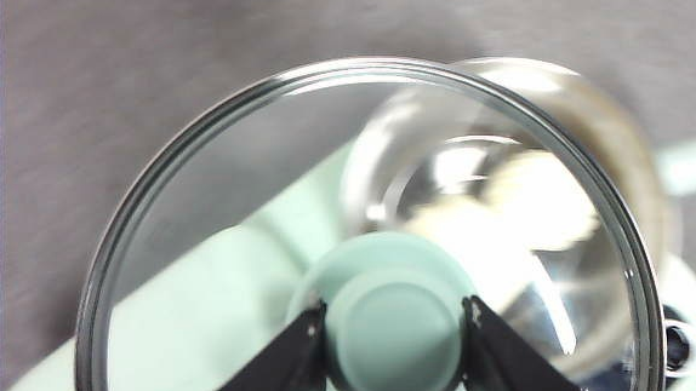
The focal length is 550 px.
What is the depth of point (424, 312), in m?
0.11
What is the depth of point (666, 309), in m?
0.33
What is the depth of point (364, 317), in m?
0.11
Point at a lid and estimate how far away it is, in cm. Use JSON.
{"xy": [331, 219], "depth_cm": 33.1}
